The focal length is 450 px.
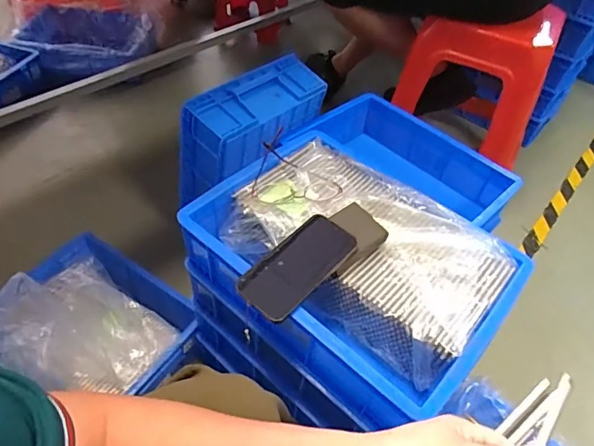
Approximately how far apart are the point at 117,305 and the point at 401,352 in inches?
20.37

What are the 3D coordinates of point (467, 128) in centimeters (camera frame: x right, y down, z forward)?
(48.3, -26.8, 128.1)

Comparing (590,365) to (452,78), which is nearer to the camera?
(590,365)

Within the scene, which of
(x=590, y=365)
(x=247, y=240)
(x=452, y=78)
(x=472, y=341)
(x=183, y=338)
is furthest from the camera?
(x=452, y=78)

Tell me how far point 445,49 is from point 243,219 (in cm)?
70.4

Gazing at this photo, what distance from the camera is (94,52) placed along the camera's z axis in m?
1.403

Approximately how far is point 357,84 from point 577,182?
775 mm

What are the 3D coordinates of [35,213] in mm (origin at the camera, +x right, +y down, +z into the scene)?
(-632, -24, 1093)

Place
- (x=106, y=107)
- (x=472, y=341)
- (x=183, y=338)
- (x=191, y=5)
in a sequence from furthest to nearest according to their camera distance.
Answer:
(x=191, y=5)
(x=106, y=107)
(x=183, y=338)
(x=472, y=341)

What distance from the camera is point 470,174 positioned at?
38.52 inches

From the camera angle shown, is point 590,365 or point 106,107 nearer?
point 590,365

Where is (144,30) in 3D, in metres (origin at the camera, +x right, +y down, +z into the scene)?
(-0.522, -0.659, 1.554)

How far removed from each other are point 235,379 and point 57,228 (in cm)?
85.2

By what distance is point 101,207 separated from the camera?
45.13 inches

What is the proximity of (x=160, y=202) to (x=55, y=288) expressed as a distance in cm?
35.8

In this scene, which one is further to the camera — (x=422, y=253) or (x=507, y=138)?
(x=507, y=138)

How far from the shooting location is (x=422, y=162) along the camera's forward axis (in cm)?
104.6

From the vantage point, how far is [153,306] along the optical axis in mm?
862

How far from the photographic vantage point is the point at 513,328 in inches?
40.99

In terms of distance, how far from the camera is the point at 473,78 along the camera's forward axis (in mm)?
1164

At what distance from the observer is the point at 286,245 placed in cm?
57.1

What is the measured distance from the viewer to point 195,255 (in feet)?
2.182

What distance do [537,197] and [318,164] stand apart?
86.5cm
